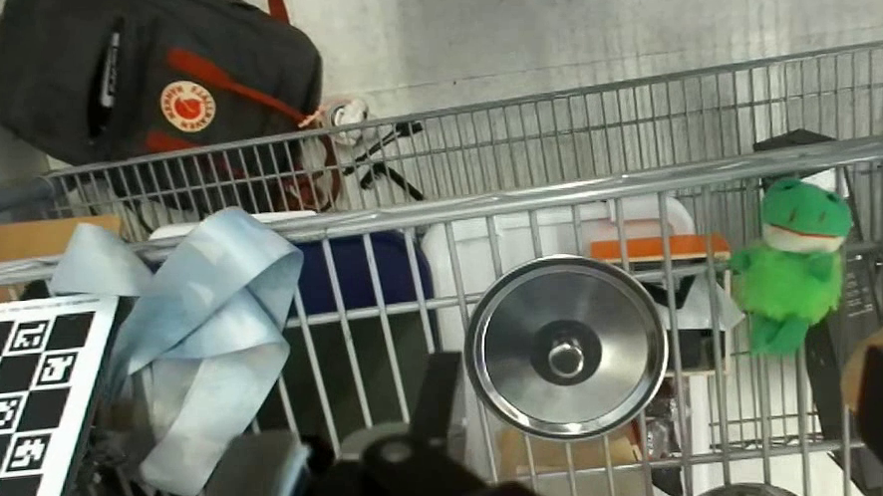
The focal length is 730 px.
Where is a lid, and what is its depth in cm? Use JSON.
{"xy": [567, 336], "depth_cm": 34.4}
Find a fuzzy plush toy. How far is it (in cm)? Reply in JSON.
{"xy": [788, 269], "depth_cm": 30.8}
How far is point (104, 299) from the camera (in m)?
0.345
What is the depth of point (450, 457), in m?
0.120
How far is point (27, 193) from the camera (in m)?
0.890
